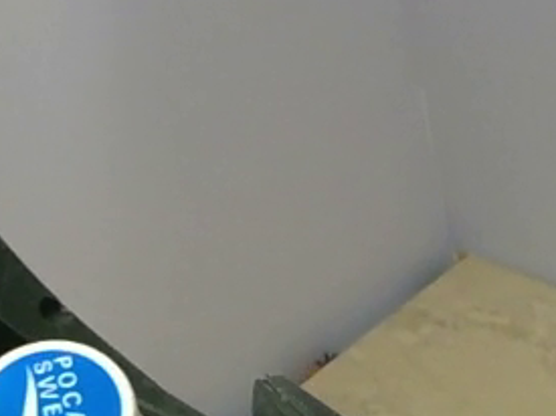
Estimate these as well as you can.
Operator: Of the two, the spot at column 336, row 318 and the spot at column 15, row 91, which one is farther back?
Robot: It would be the spot at column 336, row 318.
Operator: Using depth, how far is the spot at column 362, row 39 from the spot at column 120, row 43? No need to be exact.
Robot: ~271 mm
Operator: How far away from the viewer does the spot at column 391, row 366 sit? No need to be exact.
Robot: Maybe 932 mm.
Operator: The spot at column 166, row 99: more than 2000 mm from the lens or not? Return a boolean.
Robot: False
